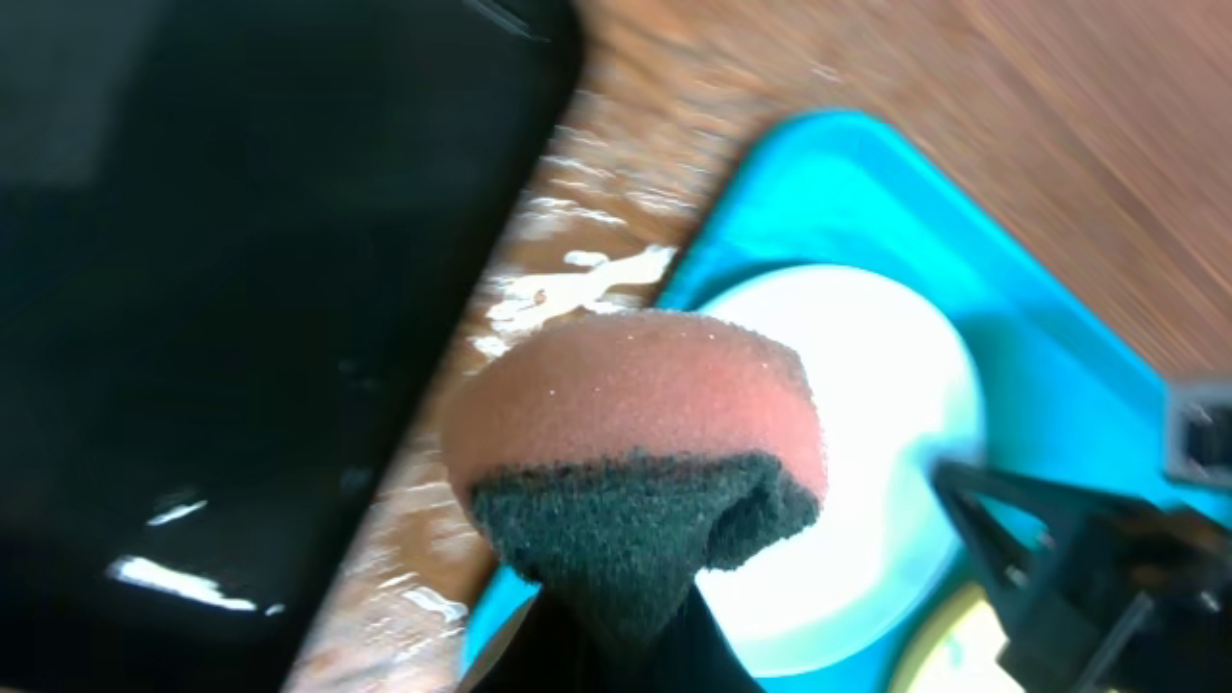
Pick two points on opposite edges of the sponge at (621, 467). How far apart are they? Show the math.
Real span ≈ 4.5 cm
Edges: (507, 562), (773, 343)
Apparent span = √((773 − 507)² + (562 − 343)²) = 345 px
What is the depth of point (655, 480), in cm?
6.7
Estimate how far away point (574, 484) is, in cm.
6.7
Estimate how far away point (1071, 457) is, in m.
0.343
